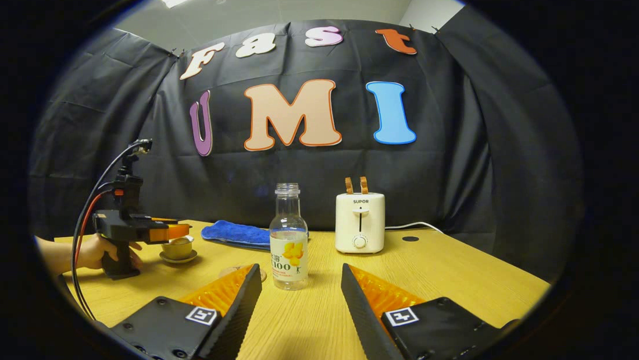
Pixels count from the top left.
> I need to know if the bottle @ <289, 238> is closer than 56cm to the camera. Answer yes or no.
yes
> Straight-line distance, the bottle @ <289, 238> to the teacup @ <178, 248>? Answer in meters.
0.28
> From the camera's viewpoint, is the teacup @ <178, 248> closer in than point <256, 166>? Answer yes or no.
yes
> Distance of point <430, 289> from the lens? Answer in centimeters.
19
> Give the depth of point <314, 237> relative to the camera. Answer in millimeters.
558
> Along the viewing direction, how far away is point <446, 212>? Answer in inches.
23
